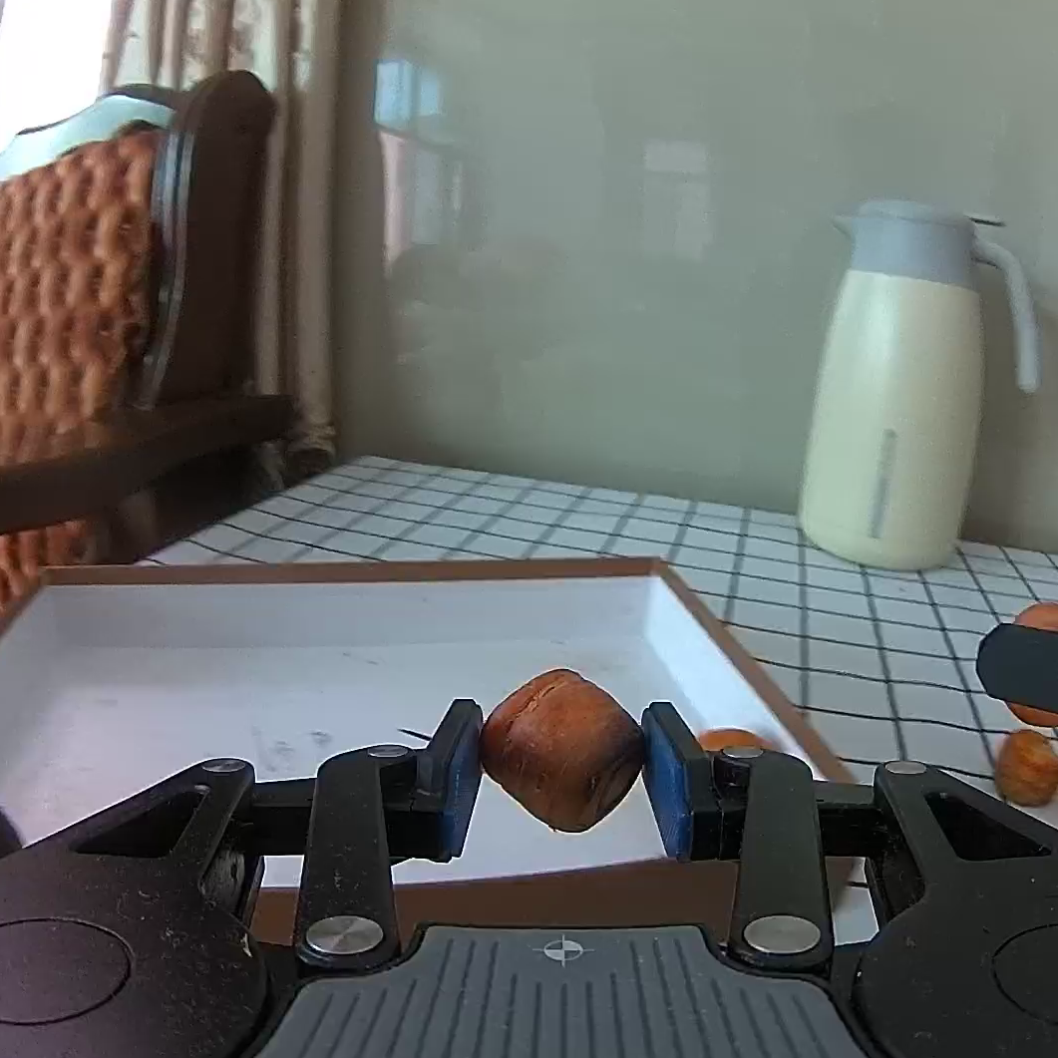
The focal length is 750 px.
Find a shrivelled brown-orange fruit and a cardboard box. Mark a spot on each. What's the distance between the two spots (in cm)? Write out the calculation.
Shrivelled brown-orange fruit: at (561, 745), depth ≈ 13.2 cm
Cardboard box: at (118, 677), depth ≈ 31.3 cm
Offset across the image ≈ 21.9 cm
Depth offset = 31.3 - 13.2 = 18.1 cm
Total distance = sqrt(offset across the image^2 + depth offset^2) = sqrt(21.9^2 + 18.1^2) = 28.4 cm
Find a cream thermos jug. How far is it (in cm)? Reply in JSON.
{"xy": [893, 430], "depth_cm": 48.8}
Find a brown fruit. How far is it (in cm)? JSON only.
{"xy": [1026, 758], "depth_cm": 26.6}
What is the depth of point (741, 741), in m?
0.257
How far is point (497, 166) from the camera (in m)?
0.651
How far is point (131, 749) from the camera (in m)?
0.268
